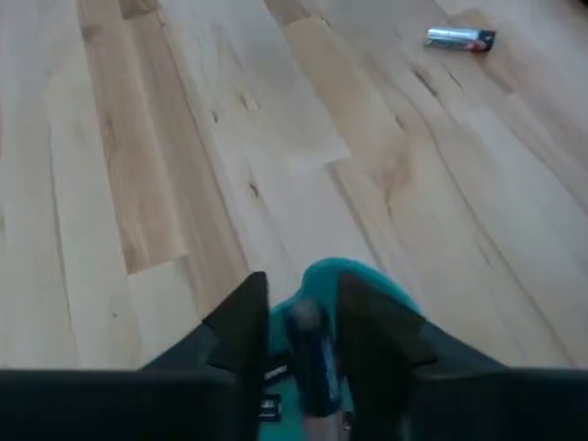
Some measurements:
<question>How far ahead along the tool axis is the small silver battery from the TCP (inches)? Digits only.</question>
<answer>9.2</answer>
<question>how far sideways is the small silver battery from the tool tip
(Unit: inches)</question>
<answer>6.0 right</answer>
